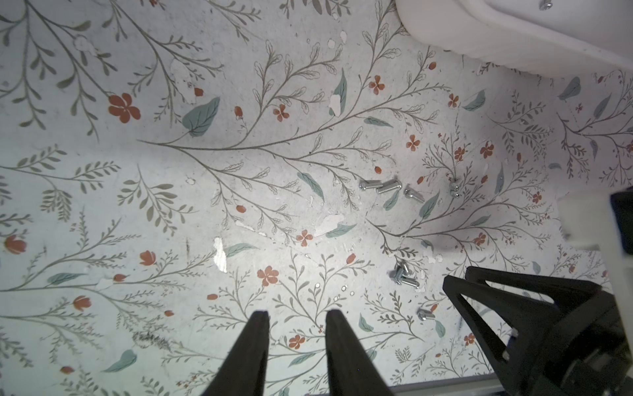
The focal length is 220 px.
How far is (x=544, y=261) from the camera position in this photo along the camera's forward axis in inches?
11.29

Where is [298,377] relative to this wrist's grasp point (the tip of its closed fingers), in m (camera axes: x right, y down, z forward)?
(-0.003, 0.123, 0.133)

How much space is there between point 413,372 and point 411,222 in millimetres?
185

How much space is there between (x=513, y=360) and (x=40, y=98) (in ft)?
1.186

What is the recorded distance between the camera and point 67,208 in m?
0.155

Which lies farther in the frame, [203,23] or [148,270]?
[148,270]

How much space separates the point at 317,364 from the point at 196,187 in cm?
20.5

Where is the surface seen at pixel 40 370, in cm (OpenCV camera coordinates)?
(-20.2, 12.6, 17.1)

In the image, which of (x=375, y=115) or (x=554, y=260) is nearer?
(x=375, y=115)

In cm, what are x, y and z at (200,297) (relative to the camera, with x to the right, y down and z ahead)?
(-8.6, 8.0, 19.0)

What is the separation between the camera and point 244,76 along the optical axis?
165 mm

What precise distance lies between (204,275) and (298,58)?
0.593 ft

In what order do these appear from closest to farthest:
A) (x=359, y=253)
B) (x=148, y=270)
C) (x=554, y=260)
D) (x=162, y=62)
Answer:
(x=162, y=62), (x=148, y=270), (x=359, y=253), (x=554, y=260)

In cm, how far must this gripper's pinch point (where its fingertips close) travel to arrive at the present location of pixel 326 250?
11.7

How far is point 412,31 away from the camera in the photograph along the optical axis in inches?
7.00

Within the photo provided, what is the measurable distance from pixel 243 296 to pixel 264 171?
0.349 feet

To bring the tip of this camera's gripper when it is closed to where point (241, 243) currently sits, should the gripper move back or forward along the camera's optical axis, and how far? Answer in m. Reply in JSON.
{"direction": "forward", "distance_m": 0.094}

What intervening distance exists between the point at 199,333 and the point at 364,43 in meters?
0.270

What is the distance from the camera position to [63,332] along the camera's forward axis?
0.557 feet

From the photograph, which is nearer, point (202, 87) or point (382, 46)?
point (202, 87)

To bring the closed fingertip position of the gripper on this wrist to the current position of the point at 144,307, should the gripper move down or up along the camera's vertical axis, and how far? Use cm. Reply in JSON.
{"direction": "down", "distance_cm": 3.4}

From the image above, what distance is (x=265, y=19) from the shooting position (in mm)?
161

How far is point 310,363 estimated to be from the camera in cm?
22.9

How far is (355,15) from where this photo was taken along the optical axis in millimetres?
175

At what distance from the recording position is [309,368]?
0.230m

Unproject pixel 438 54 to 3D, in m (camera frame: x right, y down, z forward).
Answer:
(0.123, -0.119, 0.198)

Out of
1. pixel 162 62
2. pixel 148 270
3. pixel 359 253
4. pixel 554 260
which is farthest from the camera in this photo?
pixel 554 260
